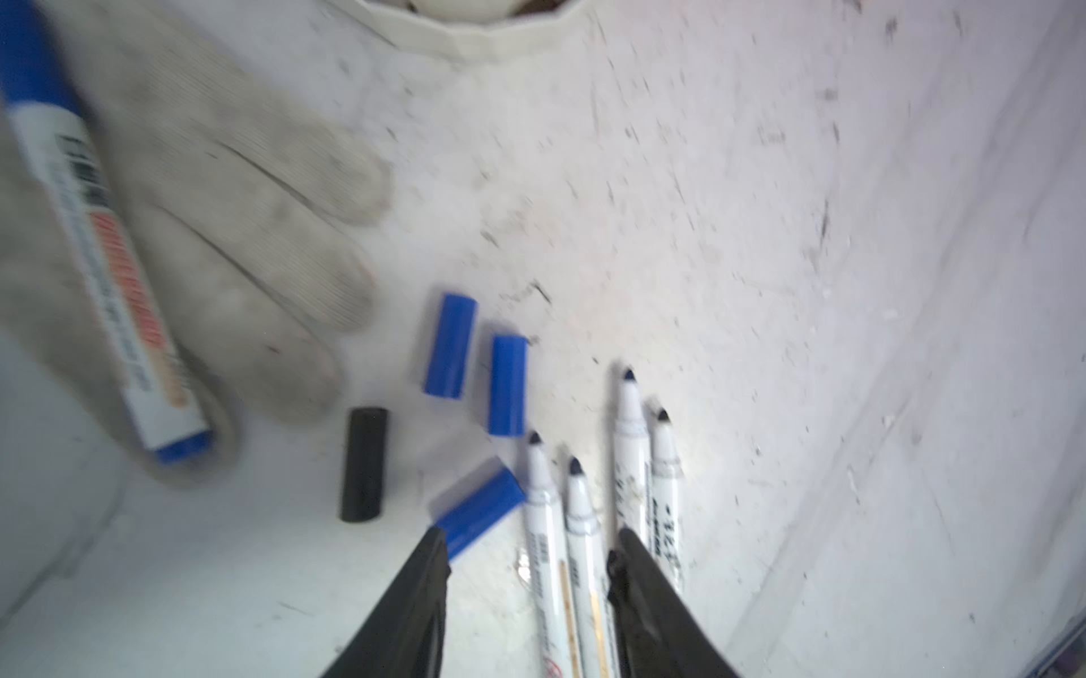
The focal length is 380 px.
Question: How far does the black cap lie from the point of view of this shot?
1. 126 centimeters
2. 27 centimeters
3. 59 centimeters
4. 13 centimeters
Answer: 4

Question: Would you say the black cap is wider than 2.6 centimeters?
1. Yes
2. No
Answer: 2

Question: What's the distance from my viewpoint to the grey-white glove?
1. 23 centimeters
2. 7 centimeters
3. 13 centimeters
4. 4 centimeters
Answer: 3

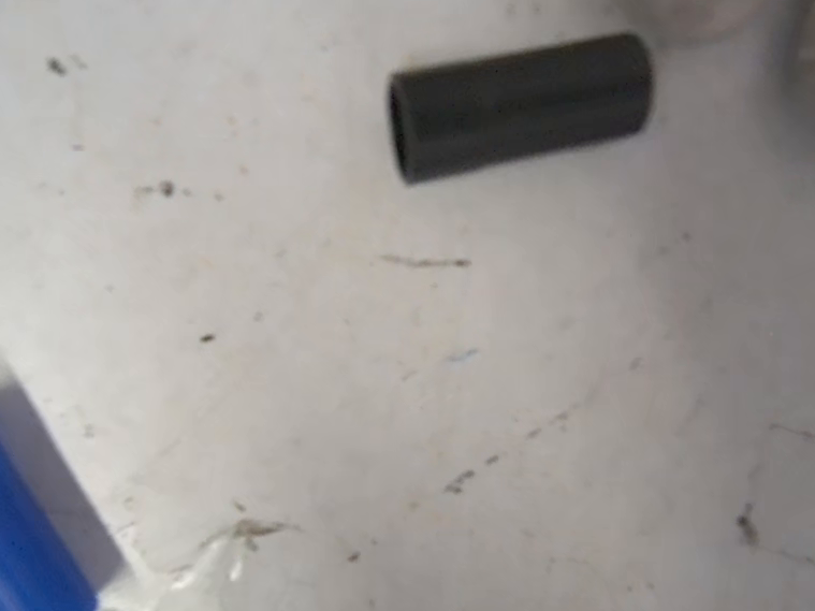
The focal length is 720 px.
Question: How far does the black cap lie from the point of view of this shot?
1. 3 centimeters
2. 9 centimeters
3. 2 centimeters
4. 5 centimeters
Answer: 2

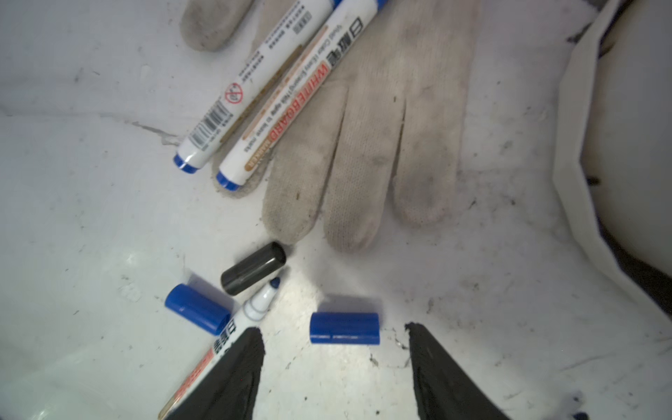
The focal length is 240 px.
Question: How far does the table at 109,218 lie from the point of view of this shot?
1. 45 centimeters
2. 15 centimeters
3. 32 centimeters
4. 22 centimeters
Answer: 2

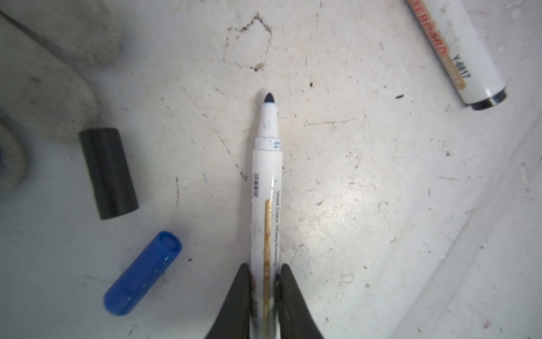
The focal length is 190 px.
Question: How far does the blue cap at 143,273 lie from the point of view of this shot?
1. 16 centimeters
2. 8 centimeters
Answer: 2

